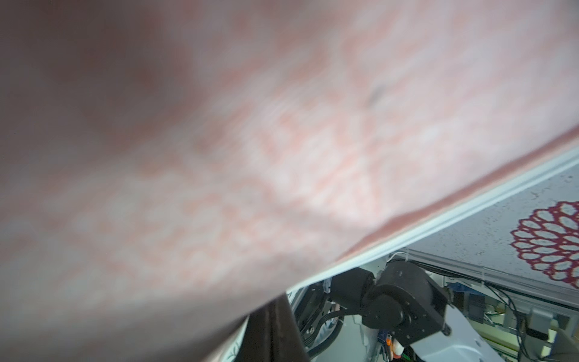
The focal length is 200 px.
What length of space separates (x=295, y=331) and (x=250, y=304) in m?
0.024

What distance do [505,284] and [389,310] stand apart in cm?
45.4

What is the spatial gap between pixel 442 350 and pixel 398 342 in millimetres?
47

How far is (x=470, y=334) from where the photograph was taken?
0.245 meters

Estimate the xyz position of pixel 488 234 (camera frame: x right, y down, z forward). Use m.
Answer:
(0.486, 0.120, 0.466)

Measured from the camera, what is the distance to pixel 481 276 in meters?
0.508

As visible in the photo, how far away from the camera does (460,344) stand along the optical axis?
9.18 inches

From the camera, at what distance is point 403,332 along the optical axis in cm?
26.1

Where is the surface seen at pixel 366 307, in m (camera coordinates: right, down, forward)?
(0.126, 0.172, 0.290)

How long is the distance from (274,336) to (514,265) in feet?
2.267

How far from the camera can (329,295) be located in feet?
1.083

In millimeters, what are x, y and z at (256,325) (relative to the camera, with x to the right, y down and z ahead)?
(-7, 45, 66)

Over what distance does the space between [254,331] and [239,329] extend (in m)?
0.034

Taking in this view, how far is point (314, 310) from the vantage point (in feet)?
1.026

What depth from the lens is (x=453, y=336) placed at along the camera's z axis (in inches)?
9.39

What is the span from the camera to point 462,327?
0.818ft

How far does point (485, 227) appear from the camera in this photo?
463mm
